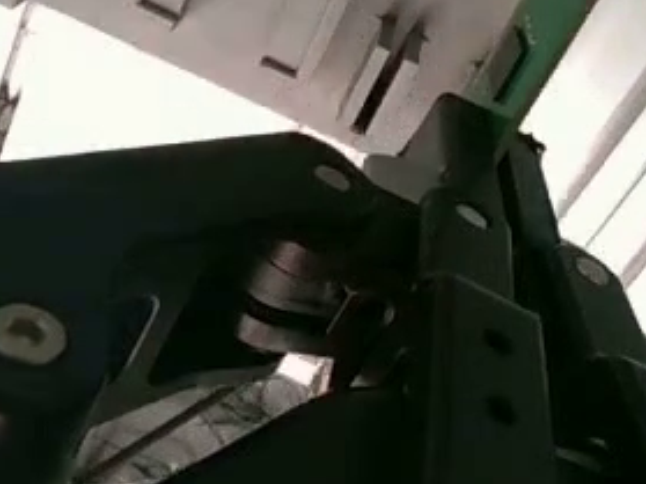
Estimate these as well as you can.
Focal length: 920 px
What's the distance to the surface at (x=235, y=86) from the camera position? 327 mm
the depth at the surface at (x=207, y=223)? 100 mm
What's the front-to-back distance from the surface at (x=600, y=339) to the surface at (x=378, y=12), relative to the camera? 191 mm
